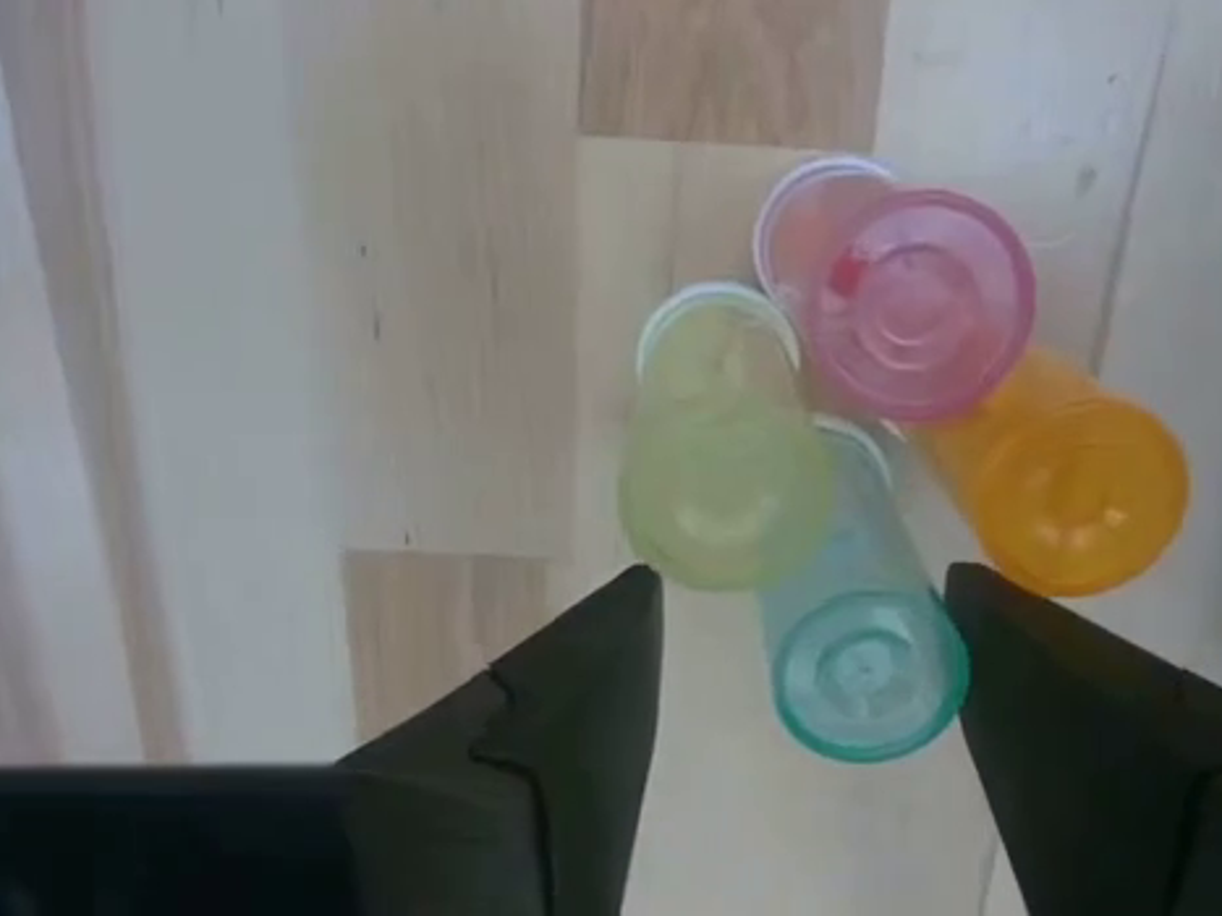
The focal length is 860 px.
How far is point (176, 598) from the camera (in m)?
0.15
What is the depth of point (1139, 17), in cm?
12.7
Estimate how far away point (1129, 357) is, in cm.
14.5
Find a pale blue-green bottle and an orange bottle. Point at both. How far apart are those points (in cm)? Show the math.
Pale blue-green bottle: pixel (864, 645), depth ≈ 9.1 cm
Orange bottle: pixel (1063, 467), depth ≈ 8.6 cm
Gap across the image ≈ 2.7 cm
Depth gap = 9.1 − 8.6 = 0.5 cm
Total distance = √(gap across the image² + depth gap²) = √(2.7² + 0.5²) = 2.7 cm
